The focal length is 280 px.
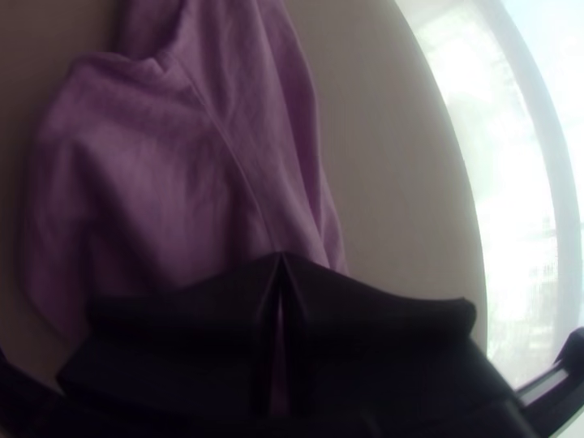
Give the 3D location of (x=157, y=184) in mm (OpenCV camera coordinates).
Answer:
(-48, -11, 91)

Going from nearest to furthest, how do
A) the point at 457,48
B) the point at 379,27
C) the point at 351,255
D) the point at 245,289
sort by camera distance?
the point at 245,289 < the point at 351,255 < the point at 379,27 < the point at 457,48

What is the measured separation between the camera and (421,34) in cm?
44.5

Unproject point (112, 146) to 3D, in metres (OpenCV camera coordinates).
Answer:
(-0.064, -0.024, 0.082)

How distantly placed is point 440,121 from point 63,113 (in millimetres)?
374

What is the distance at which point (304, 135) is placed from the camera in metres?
0.141

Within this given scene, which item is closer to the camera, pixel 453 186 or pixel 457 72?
pixel 453 186

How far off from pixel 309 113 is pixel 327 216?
0.059m

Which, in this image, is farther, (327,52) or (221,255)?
(327,52)

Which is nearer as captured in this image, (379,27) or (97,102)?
(97,102)

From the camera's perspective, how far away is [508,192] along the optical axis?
1.316ft

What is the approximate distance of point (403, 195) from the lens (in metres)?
0.225

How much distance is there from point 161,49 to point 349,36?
7.84 inches

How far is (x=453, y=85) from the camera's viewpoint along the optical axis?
435 mm

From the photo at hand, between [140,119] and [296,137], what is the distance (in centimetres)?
7.7

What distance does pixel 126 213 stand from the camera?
0.075m

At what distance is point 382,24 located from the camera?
275 millimetres

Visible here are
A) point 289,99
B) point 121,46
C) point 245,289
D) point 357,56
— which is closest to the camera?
point 245,289

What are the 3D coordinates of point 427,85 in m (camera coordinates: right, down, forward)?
(0.185, -0.173, 0.311)

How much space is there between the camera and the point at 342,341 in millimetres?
38

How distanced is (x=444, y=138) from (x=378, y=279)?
8.88 inches

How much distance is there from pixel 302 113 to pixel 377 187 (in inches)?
3.64

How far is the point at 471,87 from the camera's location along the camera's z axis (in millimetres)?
411
